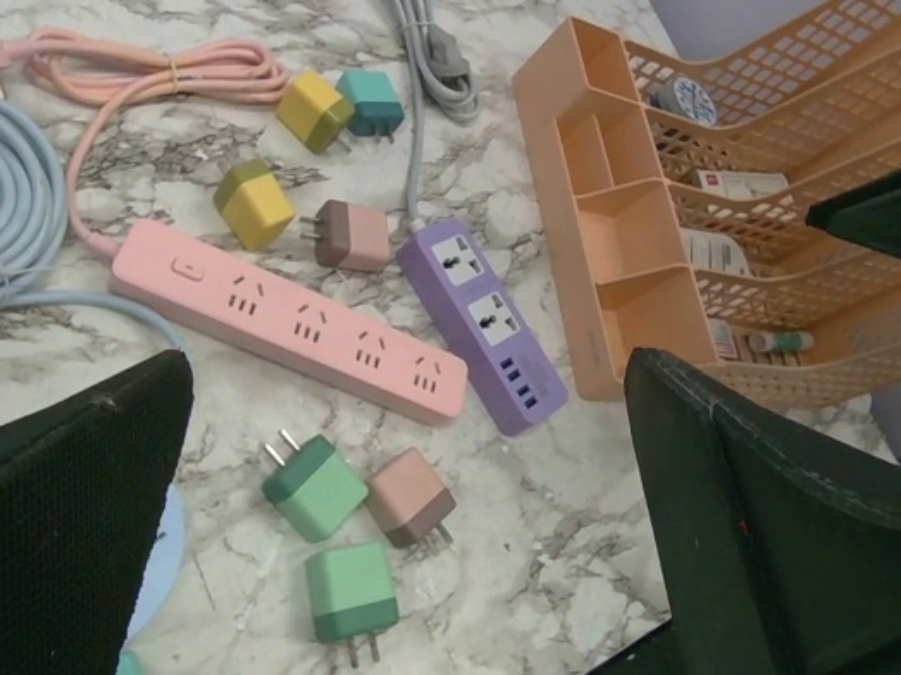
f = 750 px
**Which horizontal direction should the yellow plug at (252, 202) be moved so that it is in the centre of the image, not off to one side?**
right

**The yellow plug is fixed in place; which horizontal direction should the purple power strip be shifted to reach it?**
left

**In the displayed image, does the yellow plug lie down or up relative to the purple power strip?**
up

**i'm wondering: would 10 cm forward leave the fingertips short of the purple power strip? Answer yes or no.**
yes

